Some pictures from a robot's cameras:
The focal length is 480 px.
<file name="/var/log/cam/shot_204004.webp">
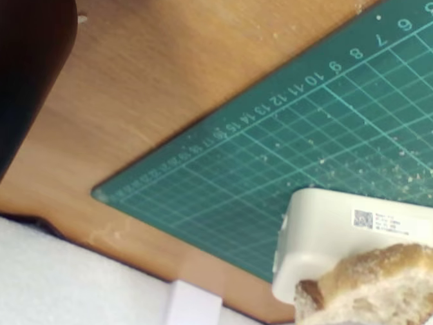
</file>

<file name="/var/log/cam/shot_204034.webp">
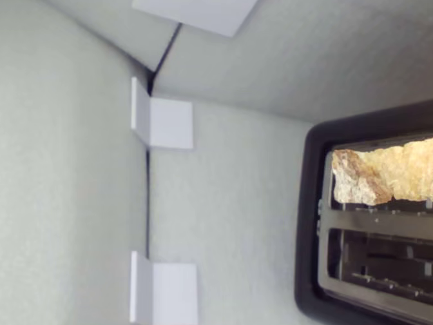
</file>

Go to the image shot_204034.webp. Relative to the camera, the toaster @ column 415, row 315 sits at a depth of 0.418m.
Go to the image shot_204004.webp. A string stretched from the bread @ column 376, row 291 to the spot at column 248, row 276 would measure 0.269m.
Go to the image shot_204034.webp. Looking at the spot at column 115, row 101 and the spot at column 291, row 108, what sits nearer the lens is the spot at column 115, row 101.
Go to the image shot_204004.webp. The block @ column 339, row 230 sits 0.363m from the camera.
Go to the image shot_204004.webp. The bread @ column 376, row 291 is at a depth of 0.325m.
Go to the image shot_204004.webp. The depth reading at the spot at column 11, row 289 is 0.523m.
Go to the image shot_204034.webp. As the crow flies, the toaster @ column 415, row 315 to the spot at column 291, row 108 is 0.388m.
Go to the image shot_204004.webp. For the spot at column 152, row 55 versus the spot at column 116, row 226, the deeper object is the spot at column 116, row 226.
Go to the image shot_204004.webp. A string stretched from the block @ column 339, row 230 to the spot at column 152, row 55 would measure 0.191m.
